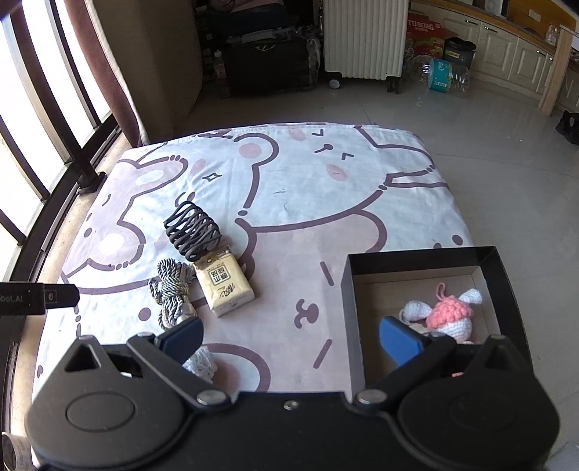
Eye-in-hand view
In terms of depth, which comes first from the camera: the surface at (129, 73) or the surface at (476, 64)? the surface at (129, 73)
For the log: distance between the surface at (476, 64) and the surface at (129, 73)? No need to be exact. around 194 centimetres
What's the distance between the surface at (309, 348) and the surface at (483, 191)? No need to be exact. around 73 centimetres
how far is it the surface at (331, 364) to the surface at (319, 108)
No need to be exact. around 95 centimetres
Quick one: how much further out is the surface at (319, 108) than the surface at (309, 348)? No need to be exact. around 69 centimetres
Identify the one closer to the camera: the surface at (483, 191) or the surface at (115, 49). the surface at (115, 49)
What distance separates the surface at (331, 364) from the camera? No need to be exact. around 28 centimetres
